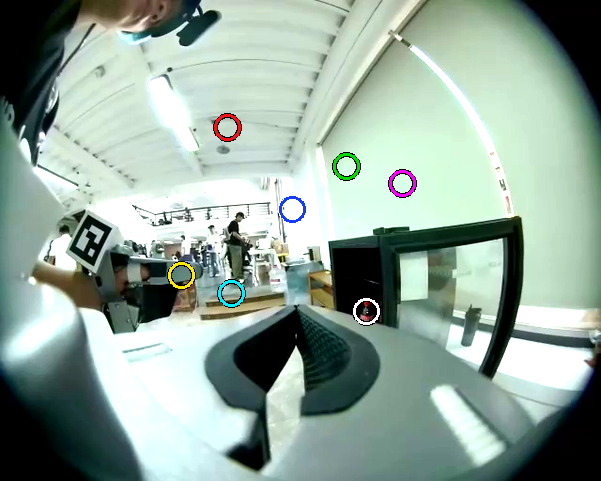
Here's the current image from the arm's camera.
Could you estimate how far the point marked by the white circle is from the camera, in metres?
0.6 meters

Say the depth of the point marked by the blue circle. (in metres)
3.2 meters

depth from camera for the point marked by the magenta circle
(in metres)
0.9 meters

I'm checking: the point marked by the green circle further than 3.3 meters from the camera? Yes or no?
No

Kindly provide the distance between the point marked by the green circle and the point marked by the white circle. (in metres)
1.5 meters

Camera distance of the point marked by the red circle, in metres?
1.7 meters

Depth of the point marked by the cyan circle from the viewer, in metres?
2.5 meters

